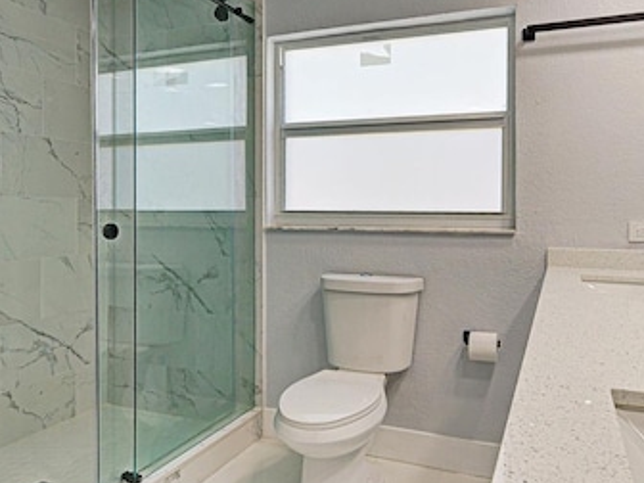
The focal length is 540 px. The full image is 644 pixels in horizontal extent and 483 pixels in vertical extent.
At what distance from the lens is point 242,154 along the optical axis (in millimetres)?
2533

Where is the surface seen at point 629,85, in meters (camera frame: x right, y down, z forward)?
(1.15, -0.59, 1.92)

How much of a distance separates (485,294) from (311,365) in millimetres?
866

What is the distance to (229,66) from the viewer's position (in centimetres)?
242

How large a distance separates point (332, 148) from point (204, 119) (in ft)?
1.95

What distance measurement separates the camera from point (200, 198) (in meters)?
2.31

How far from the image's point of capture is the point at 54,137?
2.61m

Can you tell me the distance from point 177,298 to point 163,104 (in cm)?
78

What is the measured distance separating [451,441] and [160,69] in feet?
6.24

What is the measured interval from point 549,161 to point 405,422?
1.25m

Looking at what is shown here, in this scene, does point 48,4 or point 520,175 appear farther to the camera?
point 48,4

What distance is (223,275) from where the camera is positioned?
8.12 feet

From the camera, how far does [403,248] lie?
232 cm

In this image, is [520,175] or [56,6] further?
[56,6]

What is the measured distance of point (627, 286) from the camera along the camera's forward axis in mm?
1713

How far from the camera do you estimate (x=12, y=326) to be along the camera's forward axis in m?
2.48

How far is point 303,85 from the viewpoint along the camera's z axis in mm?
2555

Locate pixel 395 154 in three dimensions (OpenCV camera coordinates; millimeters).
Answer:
(338, -397, 2391)

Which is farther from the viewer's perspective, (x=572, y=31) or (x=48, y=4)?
(x=48, y=4)

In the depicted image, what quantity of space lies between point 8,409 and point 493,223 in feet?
7.30

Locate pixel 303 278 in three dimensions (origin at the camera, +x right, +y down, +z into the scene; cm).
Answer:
(-8, 17, 252)
